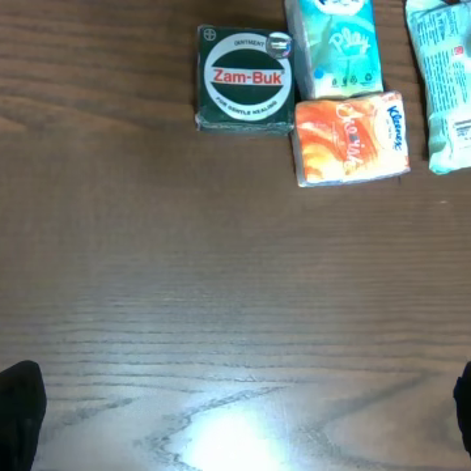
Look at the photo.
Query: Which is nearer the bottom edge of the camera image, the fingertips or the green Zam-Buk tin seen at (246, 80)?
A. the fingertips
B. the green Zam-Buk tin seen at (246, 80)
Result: A.
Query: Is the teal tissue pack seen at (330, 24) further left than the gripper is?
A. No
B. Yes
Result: A.
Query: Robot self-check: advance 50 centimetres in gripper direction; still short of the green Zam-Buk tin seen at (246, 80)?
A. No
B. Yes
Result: A.
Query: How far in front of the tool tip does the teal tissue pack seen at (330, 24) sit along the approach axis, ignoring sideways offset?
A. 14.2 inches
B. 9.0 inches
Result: B.
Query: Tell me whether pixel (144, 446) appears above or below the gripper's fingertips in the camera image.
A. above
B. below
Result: B.
